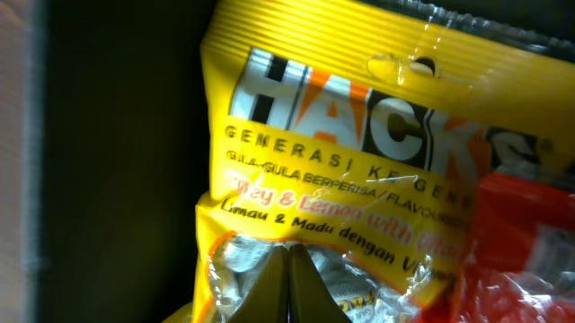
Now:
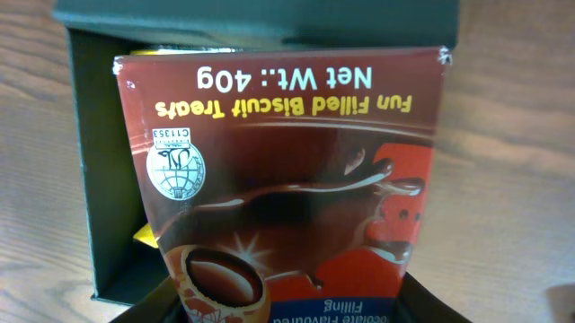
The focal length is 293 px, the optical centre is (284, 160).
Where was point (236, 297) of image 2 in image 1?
moved
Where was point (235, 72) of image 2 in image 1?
moved
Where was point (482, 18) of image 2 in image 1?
out of view
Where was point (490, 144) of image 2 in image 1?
out of view
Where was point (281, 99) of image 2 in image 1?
moved
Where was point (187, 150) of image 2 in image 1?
moved
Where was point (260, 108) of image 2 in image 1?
moved
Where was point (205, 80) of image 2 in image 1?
moved
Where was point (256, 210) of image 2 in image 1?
moved
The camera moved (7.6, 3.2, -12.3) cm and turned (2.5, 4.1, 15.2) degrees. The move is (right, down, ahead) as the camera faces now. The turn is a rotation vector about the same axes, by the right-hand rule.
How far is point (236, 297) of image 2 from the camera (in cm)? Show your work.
Match in image 1: it moved, so can't triangulate
Depth by eye ~ 6.1 cm
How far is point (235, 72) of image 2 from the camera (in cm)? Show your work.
Match in image 1: it moved, so can't triangulate
Depth by eye ~ 4.8 cm
